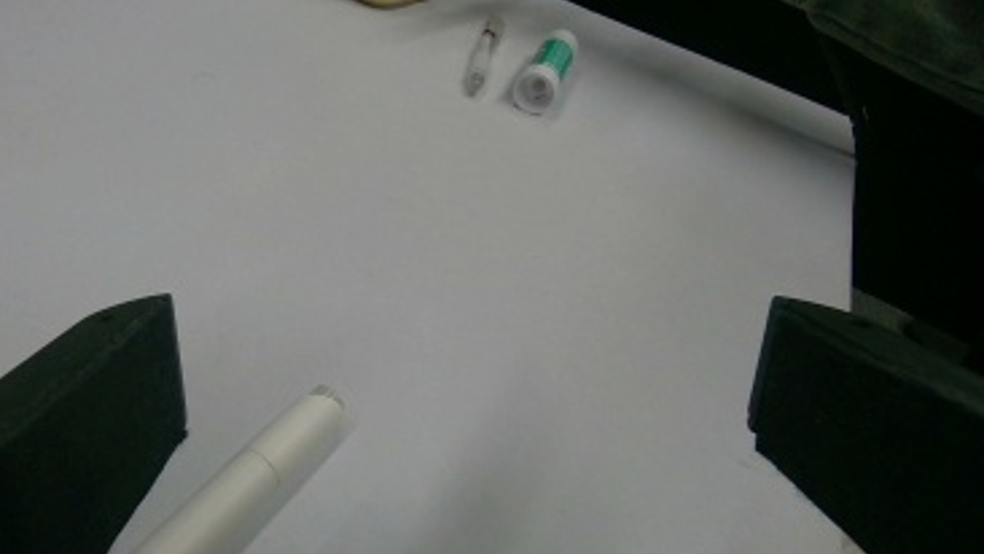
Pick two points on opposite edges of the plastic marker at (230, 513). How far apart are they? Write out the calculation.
Real size ≈ 1.6 cm
Endpoints: (205, 487), (251, 536)
Apparent size = √((251 − 205)² + (536 − 487)²) = 67 px
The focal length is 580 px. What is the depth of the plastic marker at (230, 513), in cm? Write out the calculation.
Depth = focal length × real size / apparent size = 580 × 1.6 / 67 = 13.9 cm
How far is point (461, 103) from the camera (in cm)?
34.0
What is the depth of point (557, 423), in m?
0.184
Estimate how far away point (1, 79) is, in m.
0.251
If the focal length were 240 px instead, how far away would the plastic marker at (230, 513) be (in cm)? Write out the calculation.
Depth = focal length × real size / apparent size = 240 × 1.6 / 67 = 5.7 cm
